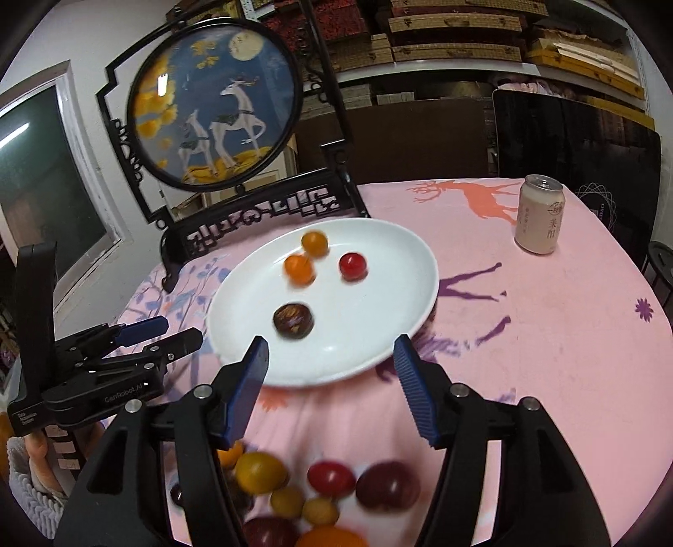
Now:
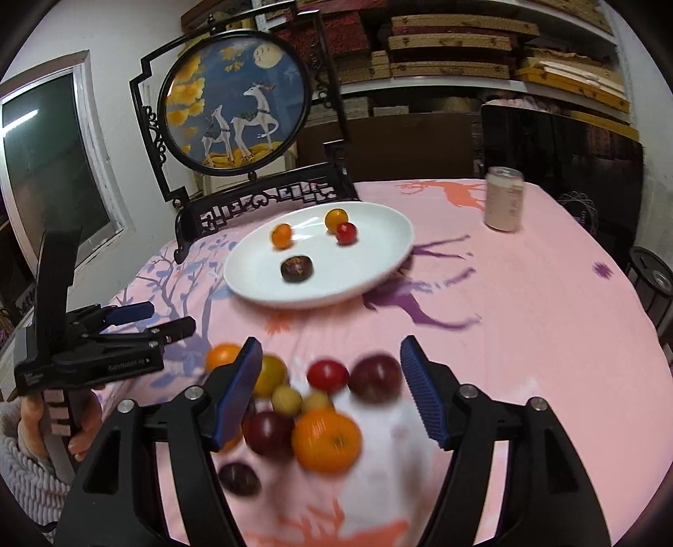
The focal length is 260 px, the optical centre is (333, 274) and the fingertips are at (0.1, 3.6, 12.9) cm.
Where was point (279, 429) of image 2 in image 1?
[280, 536]
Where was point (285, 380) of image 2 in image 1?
[283, 479]
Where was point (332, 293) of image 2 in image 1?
[337, 364]
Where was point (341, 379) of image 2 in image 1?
[347, 485]
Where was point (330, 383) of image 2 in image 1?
[335, 490]
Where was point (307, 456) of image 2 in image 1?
out of view
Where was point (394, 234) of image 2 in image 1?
[412, 267]
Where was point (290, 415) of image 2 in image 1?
[291, 517]
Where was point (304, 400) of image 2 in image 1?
[306, 503]
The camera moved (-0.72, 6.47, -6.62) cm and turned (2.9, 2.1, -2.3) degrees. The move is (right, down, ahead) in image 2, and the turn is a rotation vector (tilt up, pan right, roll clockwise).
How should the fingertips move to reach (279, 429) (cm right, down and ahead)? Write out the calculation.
Match in image 1: (280, 536)
Lens distortion: too large to triangulate
Estimated depth ~ 14.4 cm
Right of the camera ~ -3.5 cm
Down from the camera ~ 10.0 cm
From the fingertips = (right, down, depth) - fingertips = (-3.5, 10.0, 14.4) - (0.1, 3.6, 12.9) = (-3.6, 6.4, 1.5) cm
Between the fingers? no
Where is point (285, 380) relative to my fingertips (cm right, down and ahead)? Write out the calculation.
Match in image 1: (283, 479)
Lens distortion: too large to triangulate
Estimated depth ~ 19.4 cm
Right of the camera ~ -3.8 cm
Down from the camera ~ 8.5 cm
From the fingertips = (right, down, depth) - fingertips = (-3.8, 8.5, 19.4) - (0.1, 3.6, 12.9) = (-3.9, 4.9, 6.5) cm
Between the fingers? no
